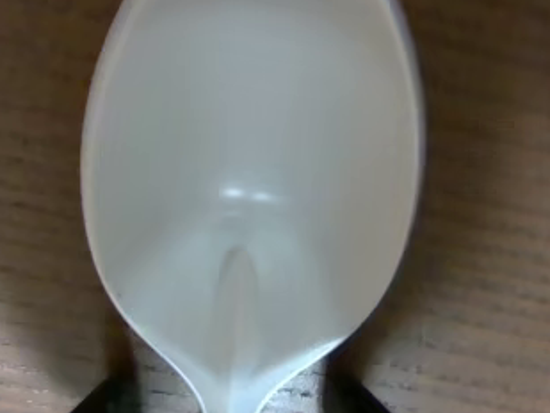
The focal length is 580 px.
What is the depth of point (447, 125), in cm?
7.3
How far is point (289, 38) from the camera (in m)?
0.065
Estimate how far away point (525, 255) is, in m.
0.083
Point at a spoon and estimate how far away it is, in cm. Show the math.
Position in the image: (251, 148)
Opposite edges: (84, 205), (413, 205)
Size in the image = 413 - 84 = 329 px
Actual size ≈ 4.2 cm
Distance = focal length · actual size / size in the image = 580 · 4.2 / 329 = 7.4 cm
